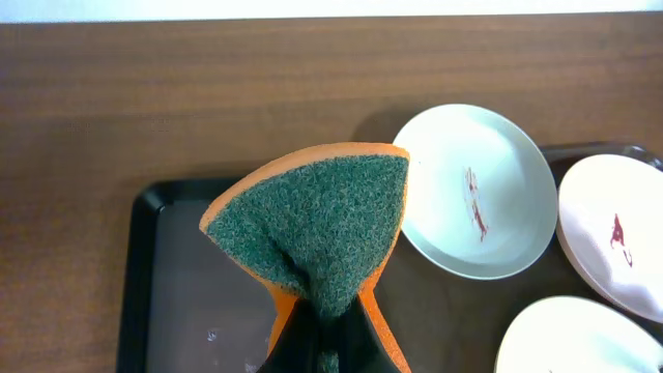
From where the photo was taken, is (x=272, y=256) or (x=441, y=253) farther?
(x=441, y=253)

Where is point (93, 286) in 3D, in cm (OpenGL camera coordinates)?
(-21.2, -8.7, -29.3)

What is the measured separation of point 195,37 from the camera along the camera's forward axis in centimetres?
43.2

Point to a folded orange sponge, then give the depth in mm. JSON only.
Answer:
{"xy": [315, 217], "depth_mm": 80}

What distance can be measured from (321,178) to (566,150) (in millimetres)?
454

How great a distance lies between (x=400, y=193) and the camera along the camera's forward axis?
81 millimetres

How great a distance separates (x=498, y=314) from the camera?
1.069 ft

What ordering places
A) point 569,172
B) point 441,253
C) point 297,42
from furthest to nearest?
1. point 297,42
2. point 569,172
3. point 441,253

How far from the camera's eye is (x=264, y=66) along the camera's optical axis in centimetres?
42.5

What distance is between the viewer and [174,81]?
1.307ft

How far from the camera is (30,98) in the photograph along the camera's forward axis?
36.5cm

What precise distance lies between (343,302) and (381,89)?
388mm

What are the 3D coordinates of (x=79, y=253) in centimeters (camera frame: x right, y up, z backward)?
(-23.2, -6.0, -30.3)

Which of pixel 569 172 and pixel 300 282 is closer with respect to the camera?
pixel 300 282

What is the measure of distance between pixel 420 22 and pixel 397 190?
50.0cm

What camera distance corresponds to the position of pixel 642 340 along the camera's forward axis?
0.309 metres

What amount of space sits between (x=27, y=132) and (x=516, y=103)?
58.0 centimetres

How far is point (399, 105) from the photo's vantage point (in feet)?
1.395
